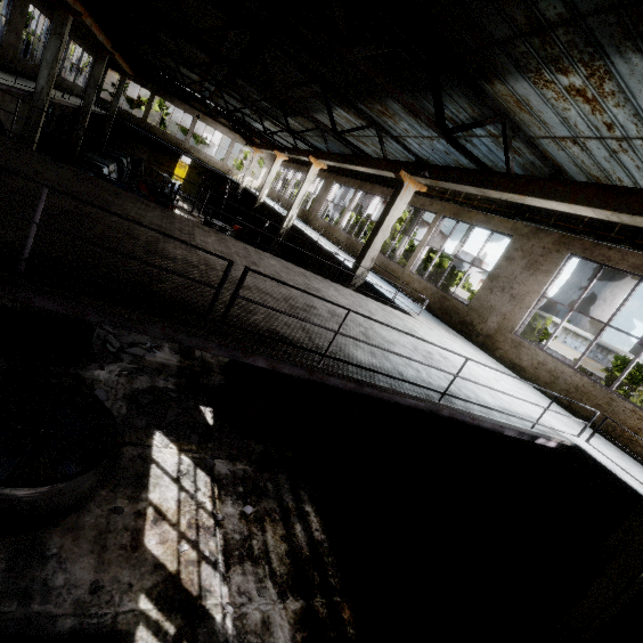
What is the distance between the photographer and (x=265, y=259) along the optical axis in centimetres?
740

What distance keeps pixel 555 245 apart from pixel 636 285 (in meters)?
2.38

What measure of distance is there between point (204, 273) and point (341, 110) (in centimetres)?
1426

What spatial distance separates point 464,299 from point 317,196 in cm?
2178

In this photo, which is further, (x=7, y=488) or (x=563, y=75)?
(x=563, y=75)

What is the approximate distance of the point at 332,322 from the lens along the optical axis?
5567 mm

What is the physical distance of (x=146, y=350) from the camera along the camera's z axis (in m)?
9.93

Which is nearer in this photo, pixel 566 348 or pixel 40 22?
pixel 566 348

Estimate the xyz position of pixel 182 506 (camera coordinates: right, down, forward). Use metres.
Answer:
(-2.38, 3.17, 6.33)

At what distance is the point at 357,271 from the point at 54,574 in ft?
35.2

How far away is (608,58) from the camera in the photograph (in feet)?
18.8

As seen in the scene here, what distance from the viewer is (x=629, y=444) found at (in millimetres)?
7660

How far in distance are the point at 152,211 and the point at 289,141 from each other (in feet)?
101

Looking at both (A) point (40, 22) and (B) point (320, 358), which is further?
(A) point (40, 22)

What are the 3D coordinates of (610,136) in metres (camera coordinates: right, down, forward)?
(6.03, -3.88, 7.52)

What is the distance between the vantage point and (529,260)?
10857 millimetres

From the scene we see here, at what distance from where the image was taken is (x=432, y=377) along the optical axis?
5515mm

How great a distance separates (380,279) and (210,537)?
1223cm

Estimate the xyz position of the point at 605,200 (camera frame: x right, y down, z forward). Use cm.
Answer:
(514, -221, 654)

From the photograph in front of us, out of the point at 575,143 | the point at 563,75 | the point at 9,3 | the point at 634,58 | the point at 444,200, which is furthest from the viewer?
the point at 9,3

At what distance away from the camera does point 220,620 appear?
16.7 ft

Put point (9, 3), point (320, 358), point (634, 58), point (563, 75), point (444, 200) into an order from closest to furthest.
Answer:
1. point (320, 358)
2. point (634, 58)
3. point (563, 75)
4. point (444, 200)
5. point (9, 3)

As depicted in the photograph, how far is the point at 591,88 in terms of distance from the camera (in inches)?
257
